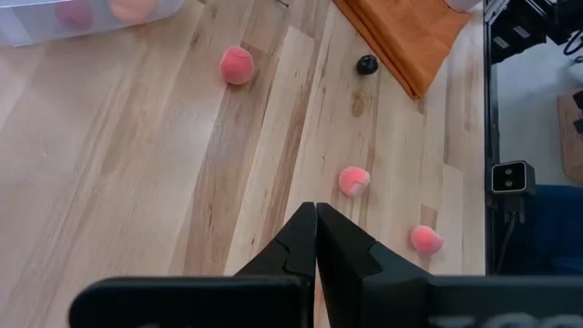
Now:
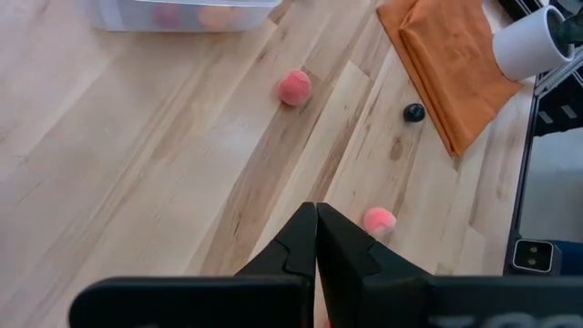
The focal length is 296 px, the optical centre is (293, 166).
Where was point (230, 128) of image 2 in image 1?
[179, 123]
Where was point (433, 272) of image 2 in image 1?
[418, 216]
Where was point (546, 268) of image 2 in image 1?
[522, 186]
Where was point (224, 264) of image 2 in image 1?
[206, 259]
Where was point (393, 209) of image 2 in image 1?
[366, 165]
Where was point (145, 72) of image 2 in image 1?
[70, 84]
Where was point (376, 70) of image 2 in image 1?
[320, 29]
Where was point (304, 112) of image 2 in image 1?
[254, 89]
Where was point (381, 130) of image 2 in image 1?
[337, 90]
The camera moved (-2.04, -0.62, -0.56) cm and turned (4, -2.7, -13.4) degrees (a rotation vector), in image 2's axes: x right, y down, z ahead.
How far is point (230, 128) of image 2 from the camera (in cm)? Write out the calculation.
In image 1: (179, 123)
Lens distortion: small
Corrected for the turn = (179, 123) rotated by (-4, 2.7, 13.4) degrees = (206, 121)
Shift in x = 206 - 230 = -24 px
Pixels from centre = 206 - 293 = -87 px
Depth = (focal length · move right - pixels from centre · move ahead) / shift = (296 · (-2.04) - (-87) · (-0.56)) / (-24) = (-603.84 - 48.72) / (-24) = -652.56 / (-24) = 27.2 cm
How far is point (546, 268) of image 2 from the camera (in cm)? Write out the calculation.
In image 1: (522, 186)
Lens distortion: small
Corrected for the turn = (522, 186) rotated by (-4, 2.7, 13.4) degrees = (534, 265)
Shift in x = 534 - 546 = -12 px
Pixels from centre = 534 - 293 = 241 px
Depth = (focal length · move right - pixels from centre · move ahead) / shift = (296 · (-2.04) - 241 · (-0.56)) / (-12) = (-603.84 - (-134.96)) / (-12) = -468.88 / (-12) = 39.1 cm
